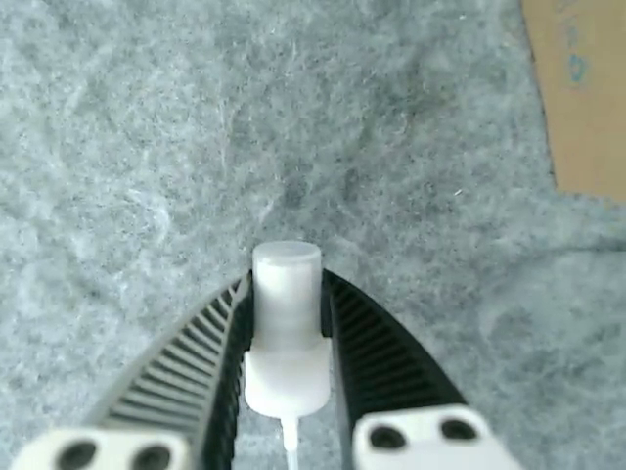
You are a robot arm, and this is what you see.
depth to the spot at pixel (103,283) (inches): 7
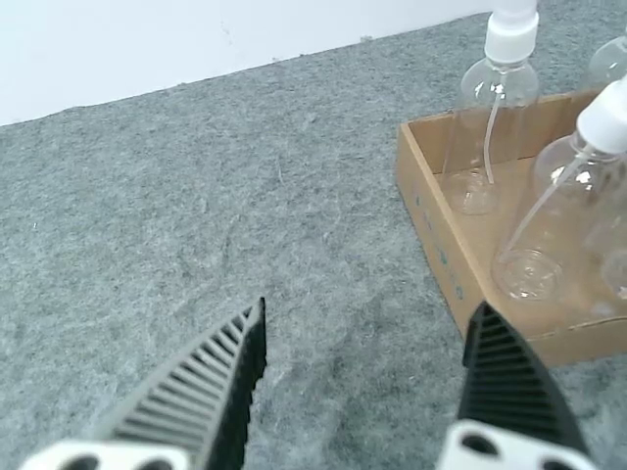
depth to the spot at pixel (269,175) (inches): 14
